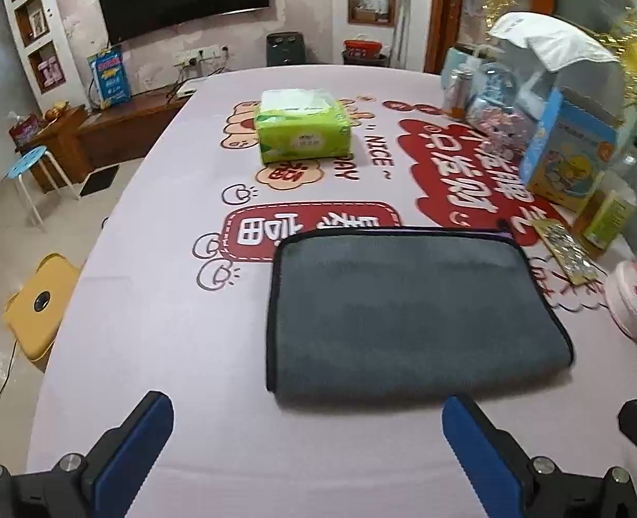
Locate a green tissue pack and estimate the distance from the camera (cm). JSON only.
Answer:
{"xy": [304, 128], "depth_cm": 42.5}

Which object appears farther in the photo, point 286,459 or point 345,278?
point 345,278

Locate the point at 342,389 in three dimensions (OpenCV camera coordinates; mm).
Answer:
(19, 99, 231)

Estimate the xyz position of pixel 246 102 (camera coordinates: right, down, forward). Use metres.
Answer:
(-0.150, -0.349, 0.636)

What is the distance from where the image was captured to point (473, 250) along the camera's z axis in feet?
1.124

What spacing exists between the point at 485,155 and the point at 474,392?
43.9 centimetres

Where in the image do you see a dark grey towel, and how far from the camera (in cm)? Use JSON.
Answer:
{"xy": [411, 316], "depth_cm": 28.1}

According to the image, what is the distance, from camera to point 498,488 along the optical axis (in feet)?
0.201

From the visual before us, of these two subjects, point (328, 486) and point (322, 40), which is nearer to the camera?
point (328, 486)

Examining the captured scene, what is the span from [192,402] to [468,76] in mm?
696

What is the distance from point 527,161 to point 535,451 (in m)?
0.444

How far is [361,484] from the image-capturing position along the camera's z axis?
0.201m

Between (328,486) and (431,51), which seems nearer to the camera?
(328,486)

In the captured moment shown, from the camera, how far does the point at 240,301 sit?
1.013 ft

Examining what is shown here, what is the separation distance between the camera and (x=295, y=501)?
0.629 ft

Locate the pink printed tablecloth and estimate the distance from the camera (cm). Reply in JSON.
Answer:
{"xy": [254, 473], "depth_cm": 20.6}

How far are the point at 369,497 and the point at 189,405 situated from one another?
0.557ft

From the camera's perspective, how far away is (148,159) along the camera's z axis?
1.646 ft

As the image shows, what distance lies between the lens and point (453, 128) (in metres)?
0.569

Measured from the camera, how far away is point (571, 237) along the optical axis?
376 mm
